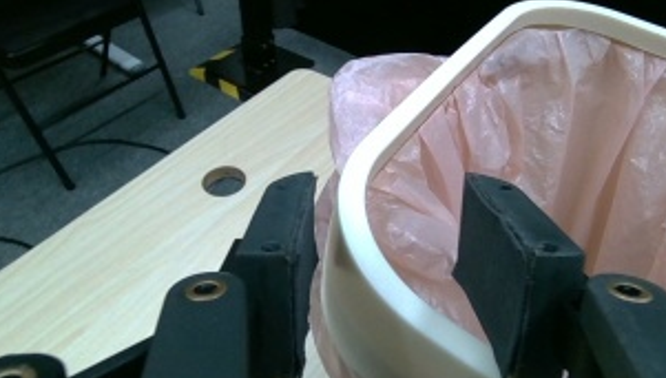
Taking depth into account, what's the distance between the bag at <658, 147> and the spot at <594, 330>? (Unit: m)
0.160 m
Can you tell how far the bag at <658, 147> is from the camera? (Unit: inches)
7.3 in
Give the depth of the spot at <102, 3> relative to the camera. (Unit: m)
1.328 m
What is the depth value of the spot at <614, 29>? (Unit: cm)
18.6 cm
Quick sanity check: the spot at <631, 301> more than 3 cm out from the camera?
yes
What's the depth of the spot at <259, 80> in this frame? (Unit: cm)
175.2 cm
